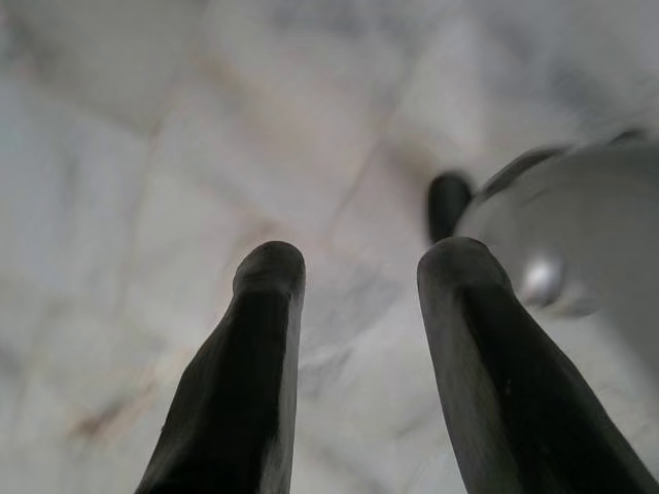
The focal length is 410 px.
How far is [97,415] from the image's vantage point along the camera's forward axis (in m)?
0.692

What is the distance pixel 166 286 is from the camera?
60.0cm

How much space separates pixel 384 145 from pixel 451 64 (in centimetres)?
12.5

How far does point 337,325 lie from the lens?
598 millimetres

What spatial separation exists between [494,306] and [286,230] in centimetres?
50.8

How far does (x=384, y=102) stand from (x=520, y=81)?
0.546ft

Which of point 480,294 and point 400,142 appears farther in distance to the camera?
point 400,142

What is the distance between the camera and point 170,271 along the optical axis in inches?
23.37

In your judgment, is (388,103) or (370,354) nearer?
(388,103)

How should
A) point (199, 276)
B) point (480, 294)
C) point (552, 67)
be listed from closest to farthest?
point (480, 294)
point (552, 67)
point (199, 276)

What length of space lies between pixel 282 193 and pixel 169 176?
15.5 cm

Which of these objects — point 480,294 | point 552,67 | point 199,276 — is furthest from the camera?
point 199,276

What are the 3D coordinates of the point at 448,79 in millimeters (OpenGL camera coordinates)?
(144, 208, -508)

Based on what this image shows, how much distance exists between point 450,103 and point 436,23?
94mm

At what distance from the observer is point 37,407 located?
2.344ft

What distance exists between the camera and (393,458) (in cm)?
65.6

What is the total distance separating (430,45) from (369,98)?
0.095m

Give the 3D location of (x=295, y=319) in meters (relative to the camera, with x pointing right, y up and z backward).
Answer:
(-0.007, -0.014, -0.081)

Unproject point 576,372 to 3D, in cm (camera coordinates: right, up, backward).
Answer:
(3.9, -2.0, -6.6)

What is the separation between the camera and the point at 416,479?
2.182ft

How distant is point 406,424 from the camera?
25.10 inches

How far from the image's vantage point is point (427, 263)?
0.324ft

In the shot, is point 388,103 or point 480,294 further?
point 388,103
